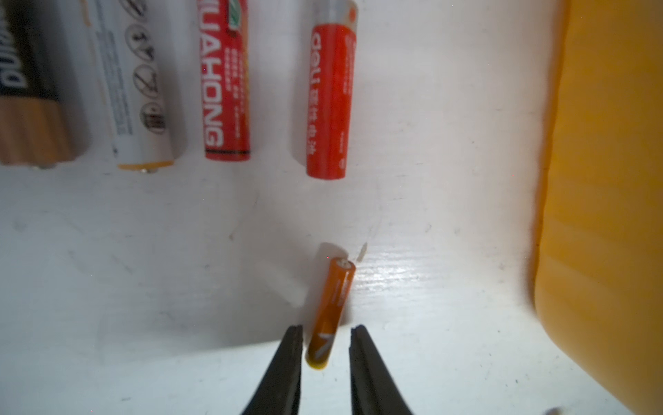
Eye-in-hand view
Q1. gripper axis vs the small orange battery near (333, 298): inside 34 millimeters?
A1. yes

